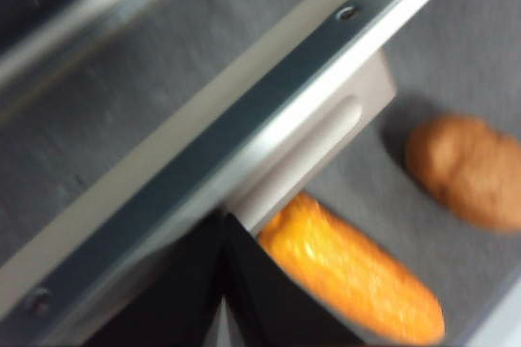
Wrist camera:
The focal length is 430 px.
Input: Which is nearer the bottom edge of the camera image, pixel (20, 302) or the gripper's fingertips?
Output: Pixel (20, 302).
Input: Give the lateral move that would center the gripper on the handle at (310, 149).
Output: Right 0.027 m.
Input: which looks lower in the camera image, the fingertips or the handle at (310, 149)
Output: The fingertips.
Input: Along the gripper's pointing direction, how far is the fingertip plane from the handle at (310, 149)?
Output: 0.021 m.
